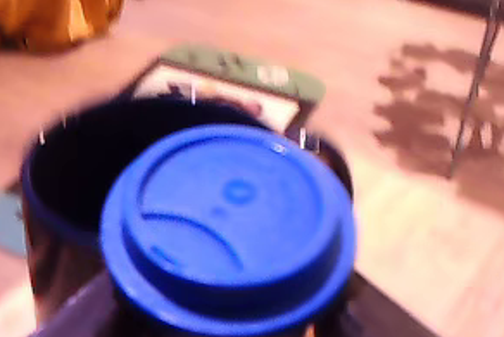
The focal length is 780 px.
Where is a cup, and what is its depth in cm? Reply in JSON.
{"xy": [228, 232], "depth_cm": 10.0}
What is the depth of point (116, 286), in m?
0.10
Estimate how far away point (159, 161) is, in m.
0.11
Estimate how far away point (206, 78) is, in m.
1.84
